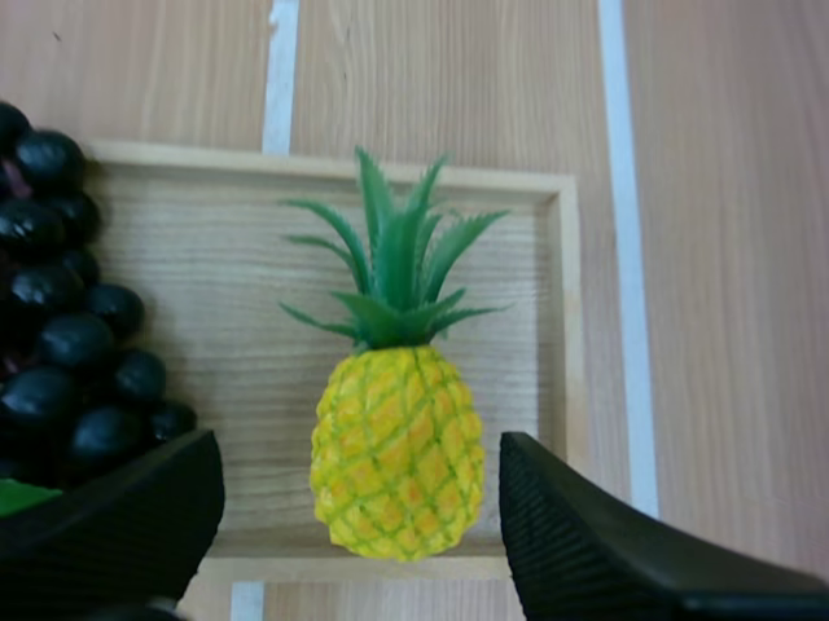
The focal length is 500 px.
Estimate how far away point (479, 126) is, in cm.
23.7
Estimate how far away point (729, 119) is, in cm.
25.1
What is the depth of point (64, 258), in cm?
17.8
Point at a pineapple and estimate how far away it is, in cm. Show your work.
Pixel: (399, 445)
Edges: (379, 558), (397, 205)
Size in pixels = sqrt((397 - 379)^2 + (558 - 205)^2) = 353 px
True size: about 10.8 cm
Depth = focal length * true size / size in pixels = 500 * 10.8 / 353 = 15.3 cm
